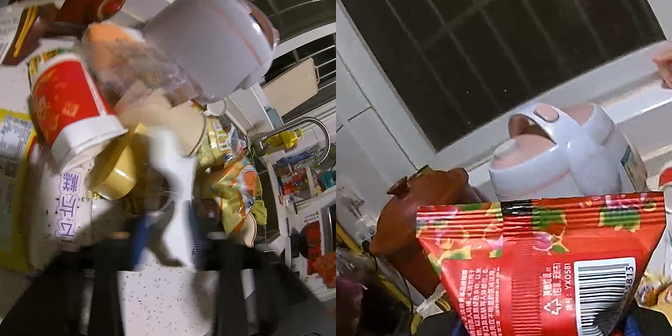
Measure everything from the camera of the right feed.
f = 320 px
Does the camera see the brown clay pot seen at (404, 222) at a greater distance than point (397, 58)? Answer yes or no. No
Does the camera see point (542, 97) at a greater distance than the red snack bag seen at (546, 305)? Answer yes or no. Yes
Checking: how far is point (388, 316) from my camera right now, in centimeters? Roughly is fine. 89 cm
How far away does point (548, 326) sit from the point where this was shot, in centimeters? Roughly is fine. 8 cm
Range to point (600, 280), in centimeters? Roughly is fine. 8 cm
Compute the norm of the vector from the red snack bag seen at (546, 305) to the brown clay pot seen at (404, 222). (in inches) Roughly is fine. 18 in
